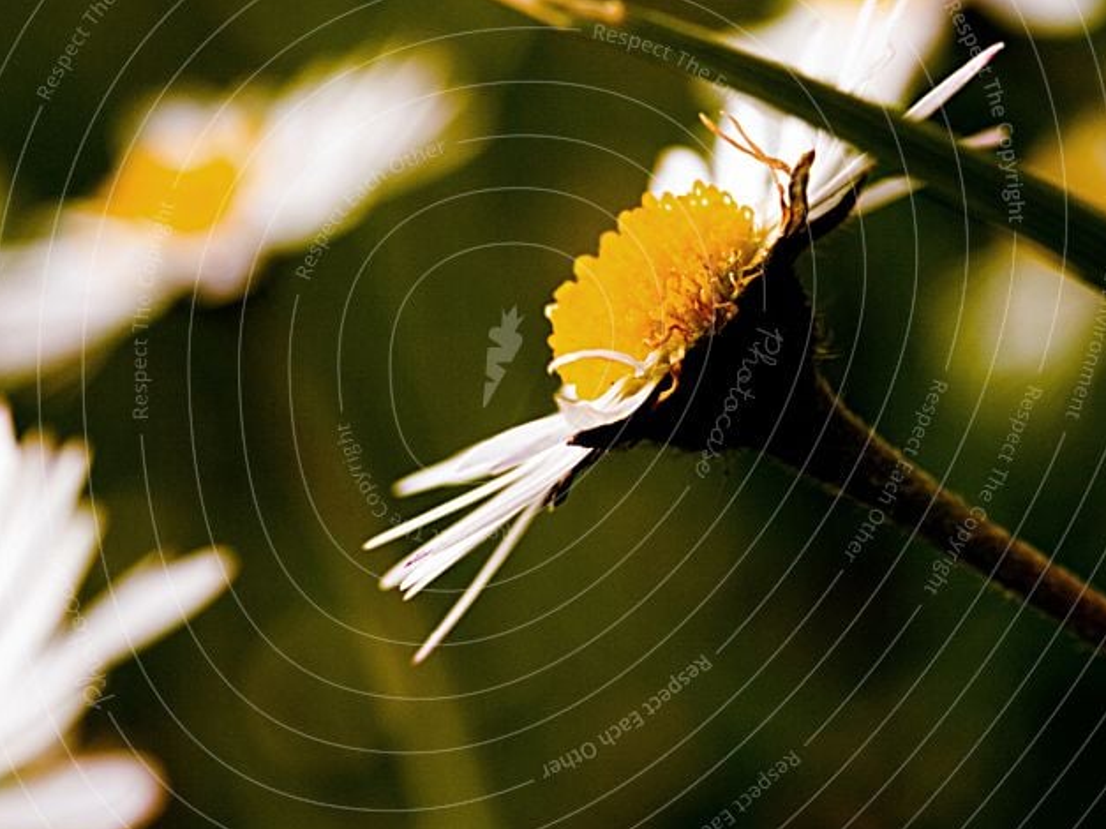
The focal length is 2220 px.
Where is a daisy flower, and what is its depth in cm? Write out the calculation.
Position in the image: (648, 314)
Endpoints: (404, 595), (896, 13)
Span in pixels = sqrt((896 - 404)**2 + (595 - 13)**2) = 762 px
True span ~ 2.0 cm
Distance = focal length * true span / span in pixels = 2220 * 2.0 / 762 = 5.8 cm
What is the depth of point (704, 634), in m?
0.07
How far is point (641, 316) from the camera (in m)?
0.06
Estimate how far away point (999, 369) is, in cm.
7.5
